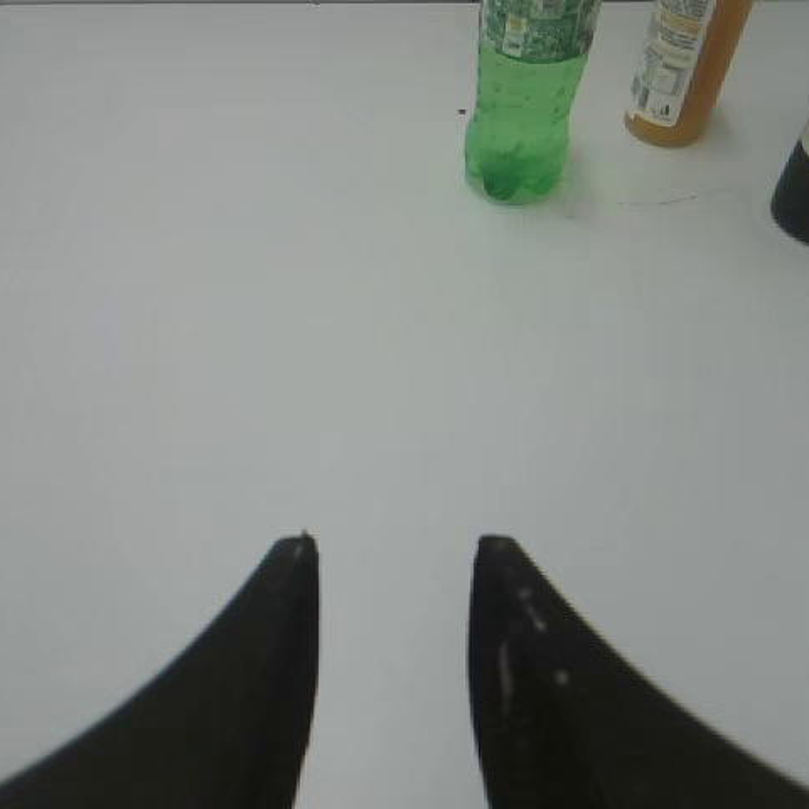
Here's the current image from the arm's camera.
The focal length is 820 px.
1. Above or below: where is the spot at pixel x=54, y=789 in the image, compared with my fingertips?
below
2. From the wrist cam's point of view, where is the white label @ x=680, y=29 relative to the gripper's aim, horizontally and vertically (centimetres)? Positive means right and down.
15.5, -9.2
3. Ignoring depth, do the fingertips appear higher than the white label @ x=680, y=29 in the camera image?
no
